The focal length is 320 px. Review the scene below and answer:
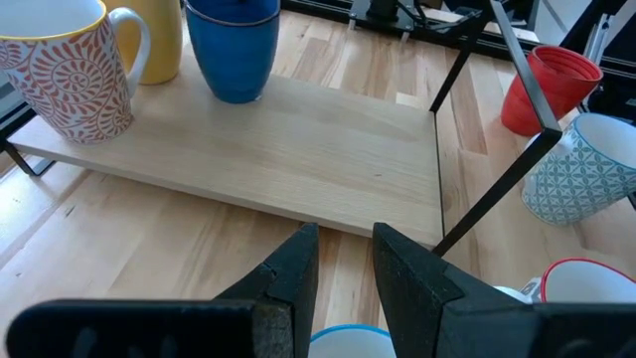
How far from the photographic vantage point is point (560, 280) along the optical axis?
20.6cm

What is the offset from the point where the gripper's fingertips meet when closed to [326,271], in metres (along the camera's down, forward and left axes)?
(0.065, 0.189, 0.004)

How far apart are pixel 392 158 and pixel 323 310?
0.556 ft

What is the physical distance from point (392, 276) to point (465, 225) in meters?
0.18

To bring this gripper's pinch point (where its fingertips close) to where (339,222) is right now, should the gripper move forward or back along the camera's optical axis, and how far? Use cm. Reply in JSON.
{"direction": "forward", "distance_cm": 17.5}

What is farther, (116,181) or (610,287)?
(116,181)

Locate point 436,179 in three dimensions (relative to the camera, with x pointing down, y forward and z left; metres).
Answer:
(-0.002, 0.335, -0.121)

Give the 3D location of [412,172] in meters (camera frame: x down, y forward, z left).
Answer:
(-0.010, 0.337, -0.097)

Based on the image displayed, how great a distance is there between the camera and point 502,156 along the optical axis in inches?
17.43

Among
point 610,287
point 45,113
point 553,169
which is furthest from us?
point 553,169

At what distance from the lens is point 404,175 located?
0.33 meters

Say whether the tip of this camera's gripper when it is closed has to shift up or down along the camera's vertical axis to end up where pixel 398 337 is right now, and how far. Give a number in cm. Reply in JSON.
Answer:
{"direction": "down", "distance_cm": 2.1}

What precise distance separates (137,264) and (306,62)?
39.7 centimetres

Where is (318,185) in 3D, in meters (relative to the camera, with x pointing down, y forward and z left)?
(0.003, 0.307, 0.002)

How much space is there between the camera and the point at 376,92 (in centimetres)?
50.3

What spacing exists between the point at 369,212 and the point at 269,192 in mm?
93

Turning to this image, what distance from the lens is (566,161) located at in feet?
1.06

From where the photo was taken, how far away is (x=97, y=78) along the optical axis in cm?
25.2

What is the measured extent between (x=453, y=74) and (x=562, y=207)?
0.618 feet

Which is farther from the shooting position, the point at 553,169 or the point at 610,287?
the point at 553,169

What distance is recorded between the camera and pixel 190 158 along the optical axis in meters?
0.31

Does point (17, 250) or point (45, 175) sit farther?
point (45, 175)

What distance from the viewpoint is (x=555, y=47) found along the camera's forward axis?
1.450 feet

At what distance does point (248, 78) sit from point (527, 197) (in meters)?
0.35

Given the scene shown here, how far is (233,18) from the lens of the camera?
1.112ft

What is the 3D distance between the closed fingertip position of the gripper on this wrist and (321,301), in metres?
0.19

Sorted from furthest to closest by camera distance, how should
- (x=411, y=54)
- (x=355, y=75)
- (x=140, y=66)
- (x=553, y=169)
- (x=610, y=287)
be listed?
(x=411, y=54) → (x=355, y=75) → (x=553, y=169) → (x=140, y=66) → (x=610, y=287)
